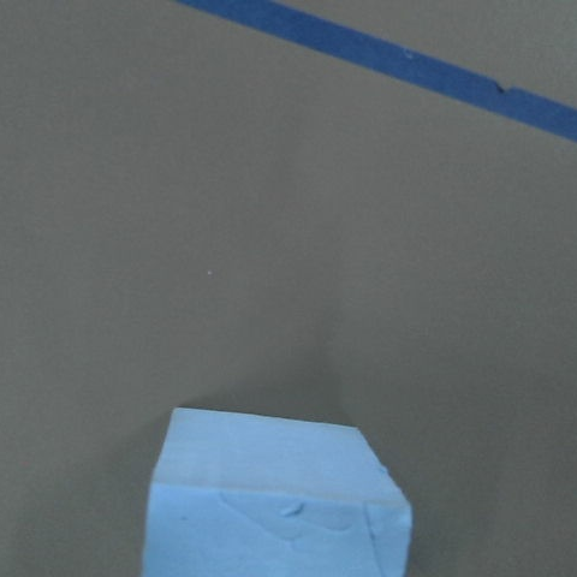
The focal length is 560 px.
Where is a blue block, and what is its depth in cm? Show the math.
Pixel: (259, 495)
Edge pixels: (149, 492), (400, 492)
Apparent span = 400 − 149 = 251 px
Physical span ≈ 6.0 cm
Depth = focal length × physical span / apparent span = 560 × 6.0 / 251 = 13.4 cm
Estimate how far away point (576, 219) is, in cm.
18.6
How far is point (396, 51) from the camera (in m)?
0.18
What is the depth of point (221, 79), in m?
0.18
